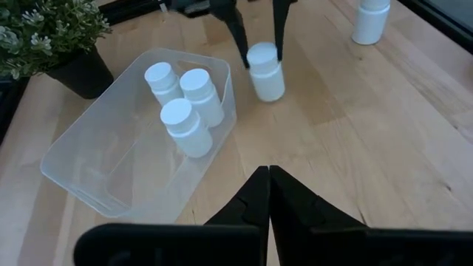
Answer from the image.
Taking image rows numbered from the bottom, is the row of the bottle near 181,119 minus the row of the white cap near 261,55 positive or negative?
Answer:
negative
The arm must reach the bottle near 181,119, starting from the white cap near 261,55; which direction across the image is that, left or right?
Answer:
left
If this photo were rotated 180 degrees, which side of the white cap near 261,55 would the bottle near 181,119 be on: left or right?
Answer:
right
